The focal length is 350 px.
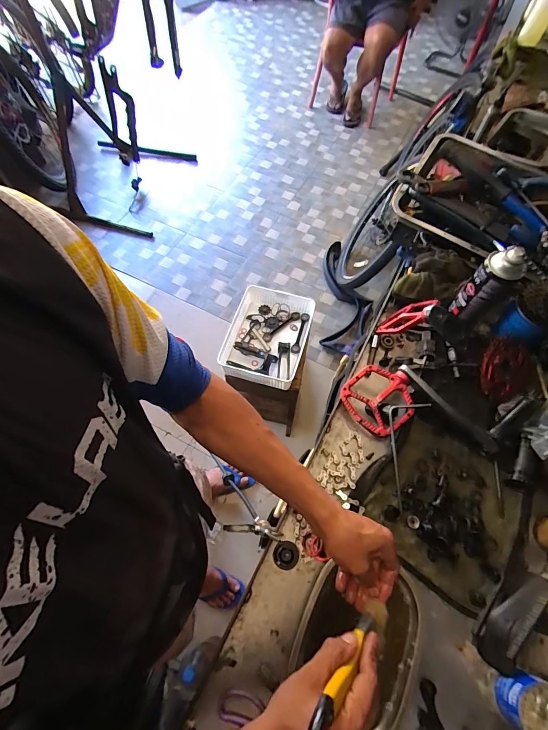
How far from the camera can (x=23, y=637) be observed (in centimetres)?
21.7

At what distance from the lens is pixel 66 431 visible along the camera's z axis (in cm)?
23.5

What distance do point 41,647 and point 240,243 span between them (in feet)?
6.434

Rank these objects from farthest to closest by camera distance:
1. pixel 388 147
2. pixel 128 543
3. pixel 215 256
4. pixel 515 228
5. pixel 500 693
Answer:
pixel 388 147 > pixel 215 256 > pixel 515 228 > pixel 500 693 > pixel 128 543

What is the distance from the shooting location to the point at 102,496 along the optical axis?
0.278 metres

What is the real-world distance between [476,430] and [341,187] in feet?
6.854

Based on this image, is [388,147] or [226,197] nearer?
[226,197]

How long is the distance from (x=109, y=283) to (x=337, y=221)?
6.694 feet

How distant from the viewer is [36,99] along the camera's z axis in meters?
2.074

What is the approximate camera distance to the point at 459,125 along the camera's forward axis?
43.54 inches

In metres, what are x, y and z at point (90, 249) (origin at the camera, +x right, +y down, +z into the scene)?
(-0.143, -0.090, 0.276)

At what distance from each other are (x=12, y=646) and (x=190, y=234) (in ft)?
6.671

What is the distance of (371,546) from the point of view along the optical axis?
1.390 ft

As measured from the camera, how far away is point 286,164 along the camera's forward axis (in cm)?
228.0

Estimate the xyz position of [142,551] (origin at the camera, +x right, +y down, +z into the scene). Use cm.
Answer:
(-13.4, 19.0, 35.9)

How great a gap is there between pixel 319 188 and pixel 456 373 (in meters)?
1.937

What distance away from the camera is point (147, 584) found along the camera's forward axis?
38.0cm

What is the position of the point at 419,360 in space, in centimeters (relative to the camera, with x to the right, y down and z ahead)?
(27.5, -0.9, 66.6)

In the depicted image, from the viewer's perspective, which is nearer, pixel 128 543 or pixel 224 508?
pixel 128 543

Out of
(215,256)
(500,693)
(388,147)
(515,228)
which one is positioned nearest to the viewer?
(500,693)

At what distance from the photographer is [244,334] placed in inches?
48.67

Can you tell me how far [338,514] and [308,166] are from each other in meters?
2.361

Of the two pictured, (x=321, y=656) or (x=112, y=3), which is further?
(x=112, y=3)
